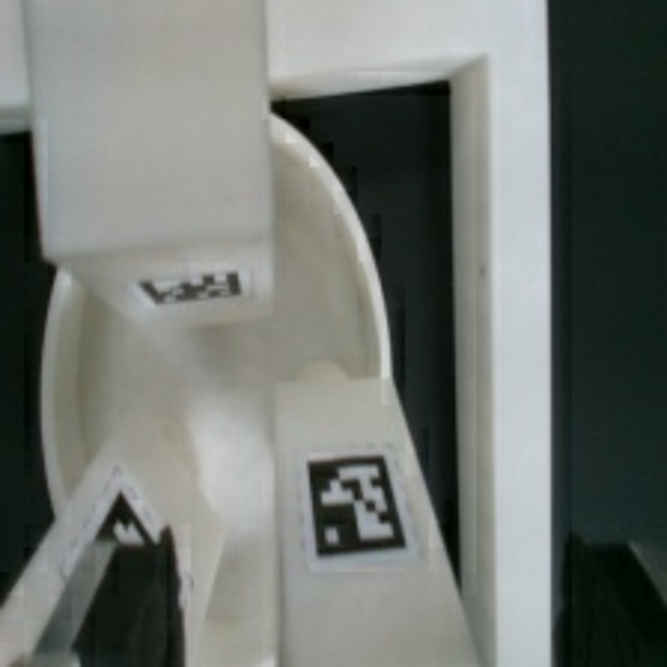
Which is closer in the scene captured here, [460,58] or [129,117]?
[129,117]

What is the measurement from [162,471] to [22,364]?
0.06m

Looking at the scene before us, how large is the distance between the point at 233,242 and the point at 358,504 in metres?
0.05

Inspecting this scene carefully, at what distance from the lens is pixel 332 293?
0.537 ft

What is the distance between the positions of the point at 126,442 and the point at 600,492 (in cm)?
18.2

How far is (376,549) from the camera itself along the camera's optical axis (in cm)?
10.1

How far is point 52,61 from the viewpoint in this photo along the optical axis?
0.233 feet

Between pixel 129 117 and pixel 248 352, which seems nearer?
pixel 129 117

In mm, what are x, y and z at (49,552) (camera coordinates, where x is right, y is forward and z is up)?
(-63, 103, -28)

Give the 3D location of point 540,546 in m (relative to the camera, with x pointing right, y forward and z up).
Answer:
(0.069, 0.160, -0.042)

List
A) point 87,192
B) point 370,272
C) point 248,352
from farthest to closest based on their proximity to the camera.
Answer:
point 248,352
point 370,272
point 87,192

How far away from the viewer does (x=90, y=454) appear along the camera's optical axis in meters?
0.15

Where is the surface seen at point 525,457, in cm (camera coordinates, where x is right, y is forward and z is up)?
(6.2, 15.7, -2.4)

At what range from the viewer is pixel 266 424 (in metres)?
0.17

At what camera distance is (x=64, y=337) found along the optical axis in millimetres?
140

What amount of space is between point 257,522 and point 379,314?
6.3cm

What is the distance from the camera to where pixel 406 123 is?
172mm

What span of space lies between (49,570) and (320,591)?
5.8 centimetres

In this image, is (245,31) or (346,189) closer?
(245,31)

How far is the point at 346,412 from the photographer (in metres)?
0.13

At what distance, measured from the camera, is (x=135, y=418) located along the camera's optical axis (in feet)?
0.45

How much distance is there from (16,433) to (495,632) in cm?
16.6

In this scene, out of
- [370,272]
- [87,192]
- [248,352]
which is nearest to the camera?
[87,192]
